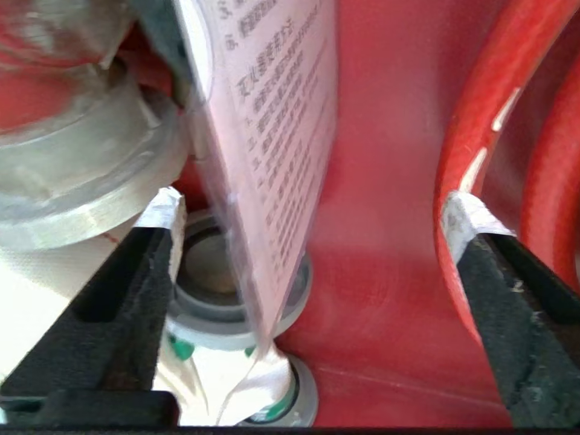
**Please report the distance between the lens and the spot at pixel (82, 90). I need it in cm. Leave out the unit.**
13.8

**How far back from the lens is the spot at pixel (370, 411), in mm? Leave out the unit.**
423

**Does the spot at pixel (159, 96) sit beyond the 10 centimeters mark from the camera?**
yes

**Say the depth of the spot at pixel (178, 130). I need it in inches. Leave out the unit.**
6.9

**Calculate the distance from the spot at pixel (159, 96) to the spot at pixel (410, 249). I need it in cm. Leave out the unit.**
19.1

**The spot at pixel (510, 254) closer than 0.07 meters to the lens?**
no

